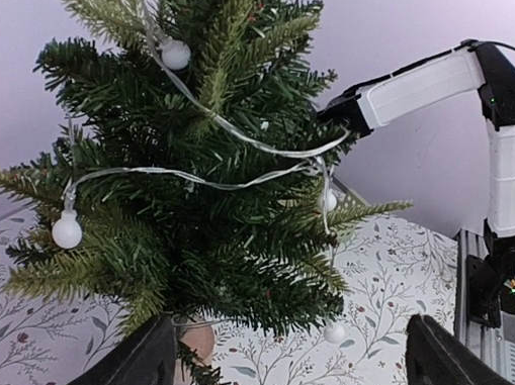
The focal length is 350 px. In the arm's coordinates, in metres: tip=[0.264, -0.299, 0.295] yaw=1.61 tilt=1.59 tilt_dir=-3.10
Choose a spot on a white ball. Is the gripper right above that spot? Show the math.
White ball: pixel (66, 230)
Spot straight below the gripper: below the image
Offset right in the image ≈ -0.105 m
Offset up in the image ≈ 0.050 m
Image right, in the arm's axes = (cos(yaw), sin(yaw)) = (cos(1.61), sin(1.61)) = (-0.039, 0.999)
Image up, in the arm's axes = (-sin(yaw), cos(yaw)) = (-0.999, -0.039)
Move = offset right · image right + offset up · image up = -0.105 · (-0.039, 0.999) + 0.050 · (-0.999, -0.039) = (-0.046, -0.107) m
Target = tip + move = (0.264, -0.299) + (-0.046, -0.107) = (0.218, -0.406) m
Length of the move = √((-0.046)² + (-0.107)²) = 0.116 m
Lined up (within 0.02 m)? 0.116 ≥ 0.02, so no
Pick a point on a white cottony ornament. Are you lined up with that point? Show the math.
White cottony ornament: pixel (336, 331)
Spot straight below the gripper: below the image
Offset right in the image ≈ 0.128 m
Offset up in the image ≈ 0.225 m
Image right, in the arm's axes = (cos(yaw), sin(yaw)) = (cos(1.61), sin(1.61)) = (-0.039, 0.999)
Image up, in the arm's axes = (-sin(yaw), cos(yaw)) = (-0.999, -0.039)
Move = offset right · image right + offset up · image up = 0.128 · (-0.039, 0.999) + 0.225 · (-0.999, -0.039) = (-0.230, 0.119) m
Target = tip + move = (0.264, -0.299) + (-0.230, 0.119) = (0.034, -0.180) m
Length of the move = √((-0.230)² + 0.119²) = 0.259 m
Lined up (within 0.02 m)? 0.259 ≥ 0.02, so no
